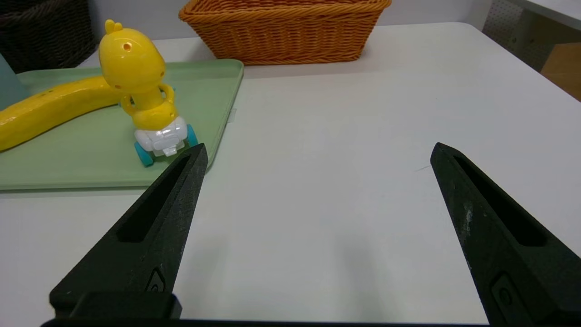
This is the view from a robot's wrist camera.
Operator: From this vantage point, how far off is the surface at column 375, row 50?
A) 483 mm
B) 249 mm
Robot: A
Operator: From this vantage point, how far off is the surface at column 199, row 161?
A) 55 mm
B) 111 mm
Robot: B
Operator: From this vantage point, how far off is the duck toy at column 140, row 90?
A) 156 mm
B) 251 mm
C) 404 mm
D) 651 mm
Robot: B
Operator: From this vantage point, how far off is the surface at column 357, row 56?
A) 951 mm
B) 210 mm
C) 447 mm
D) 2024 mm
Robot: C
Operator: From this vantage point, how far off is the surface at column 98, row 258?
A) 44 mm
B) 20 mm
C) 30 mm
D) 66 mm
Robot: D
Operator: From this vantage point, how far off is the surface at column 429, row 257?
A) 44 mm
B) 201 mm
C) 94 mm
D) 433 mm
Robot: B
